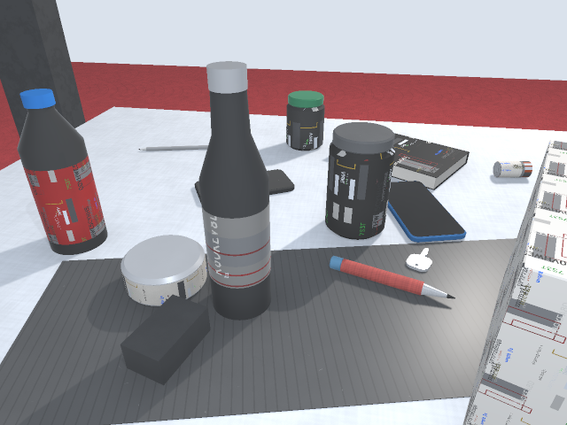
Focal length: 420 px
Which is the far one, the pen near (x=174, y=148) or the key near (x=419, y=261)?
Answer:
the pen
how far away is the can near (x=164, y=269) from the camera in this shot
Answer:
419 mm
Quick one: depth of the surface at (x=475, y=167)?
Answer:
713 mm
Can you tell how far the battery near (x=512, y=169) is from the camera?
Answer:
664 mm
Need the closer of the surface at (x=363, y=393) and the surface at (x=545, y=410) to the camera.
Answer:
the surface at (x=545, y=410)
